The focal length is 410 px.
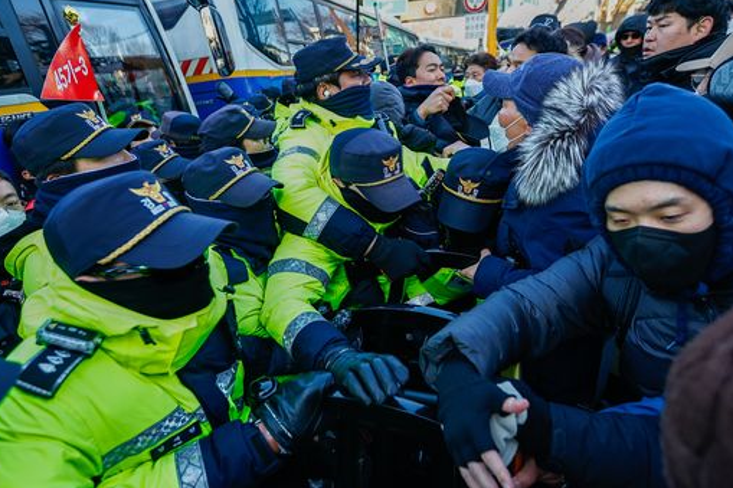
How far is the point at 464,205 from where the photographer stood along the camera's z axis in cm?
202

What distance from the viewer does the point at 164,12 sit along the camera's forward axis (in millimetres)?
5904

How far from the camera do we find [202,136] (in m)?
3.47

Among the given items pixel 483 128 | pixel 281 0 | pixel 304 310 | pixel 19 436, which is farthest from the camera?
pixel 281 0

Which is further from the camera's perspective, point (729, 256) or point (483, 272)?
point (483, 272)

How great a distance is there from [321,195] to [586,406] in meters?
1.49

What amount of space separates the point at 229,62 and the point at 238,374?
448 cm

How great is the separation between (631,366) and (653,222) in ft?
1.67

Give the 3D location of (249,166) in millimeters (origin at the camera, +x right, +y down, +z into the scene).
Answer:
(-651, -438, 2318)

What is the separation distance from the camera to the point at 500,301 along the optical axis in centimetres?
140

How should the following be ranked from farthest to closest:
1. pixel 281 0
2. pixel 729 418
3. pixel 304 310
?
pixel 281 0
pixel 304 310
pixel 729 418

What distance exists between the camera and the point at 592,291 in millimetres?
1414

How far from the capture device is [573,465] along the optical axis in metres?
1.03

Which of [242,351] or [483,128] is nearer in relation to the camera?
[242,351]

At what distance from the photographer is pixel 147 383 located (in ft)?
4.13

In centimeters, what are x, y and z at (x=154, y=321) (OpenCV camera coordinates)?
(-62, 23, 124)

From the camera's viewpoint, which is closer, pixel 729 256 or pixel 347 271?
pixel 729 256

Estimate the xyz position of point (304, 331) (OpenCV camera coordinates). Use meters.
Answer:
(-0.25, 0.36, 1.71)

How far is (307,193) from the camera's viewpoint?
7.06 ft

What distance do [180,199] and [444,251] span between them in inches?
100.0

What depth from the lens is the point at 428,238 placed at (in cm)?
237

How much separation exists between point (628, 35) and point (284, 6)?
6070mm

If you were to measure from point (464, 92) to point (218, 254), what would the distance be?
17.8ft
